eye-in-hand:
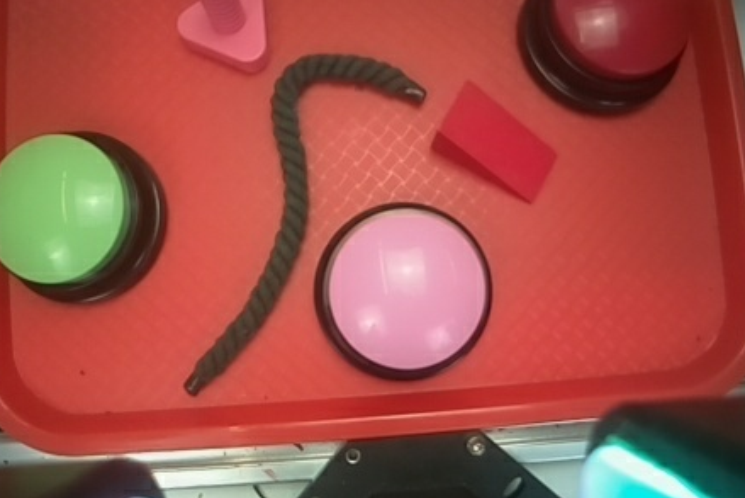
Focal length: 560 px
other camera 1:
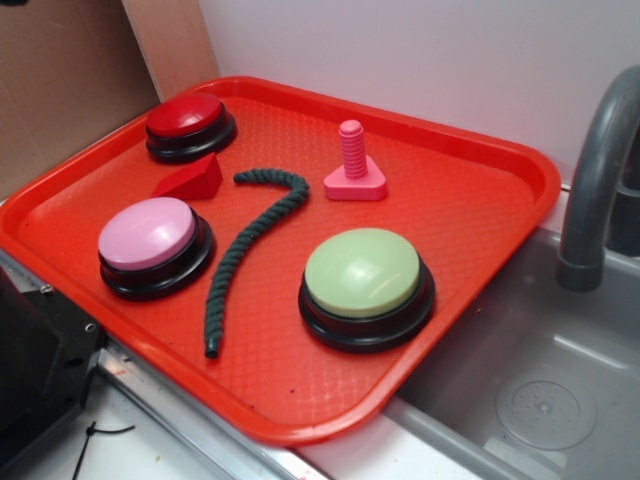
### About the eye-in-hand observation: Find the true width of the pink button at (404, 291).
8.0cm

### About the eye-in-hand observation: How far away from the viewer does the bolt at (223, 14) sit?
27.2cm

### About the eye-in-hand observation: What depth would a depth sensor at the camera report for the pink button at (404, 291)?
25.4cm

